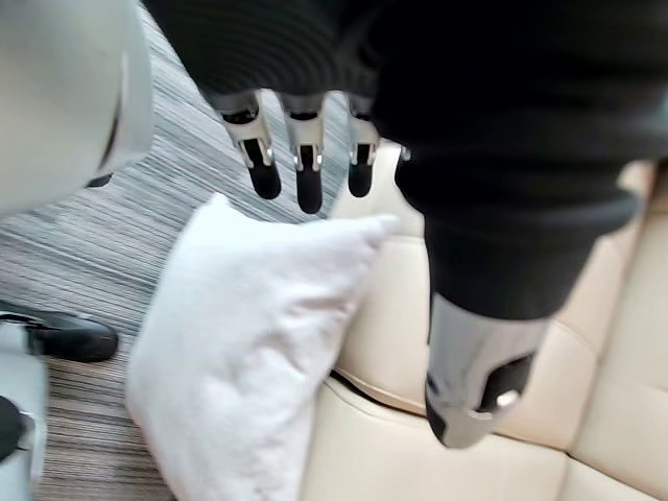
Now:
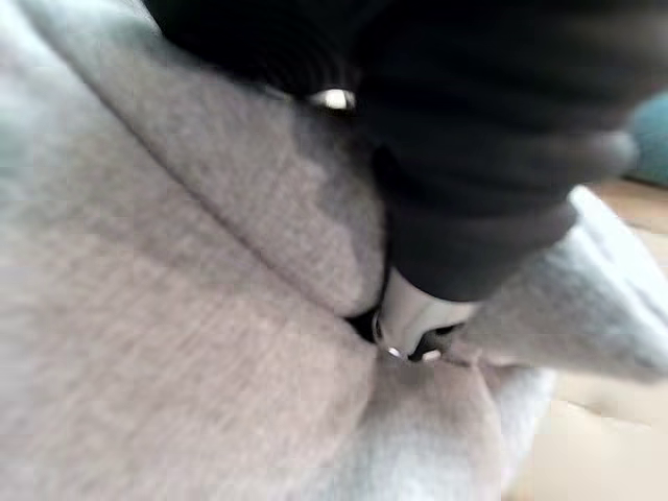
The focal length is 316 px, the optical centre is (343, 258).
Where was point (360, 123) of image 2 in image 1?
on the gripper
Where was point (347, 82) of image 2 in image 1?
on the gripper
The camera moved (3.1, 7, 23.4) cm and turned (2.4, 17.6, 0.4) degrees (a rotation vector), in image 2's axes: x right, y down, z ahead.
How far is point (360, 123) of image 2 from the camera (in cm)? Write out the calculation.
Match in image 1: it moves with the camera, so can't triangulate
Estimated depth ≈ 6.3 cm
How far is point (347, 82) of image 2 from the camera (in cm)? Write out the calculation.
Match in image 1: it moves with the camera, so can't triangulate
Estimated depth ≈ 6.6 cm
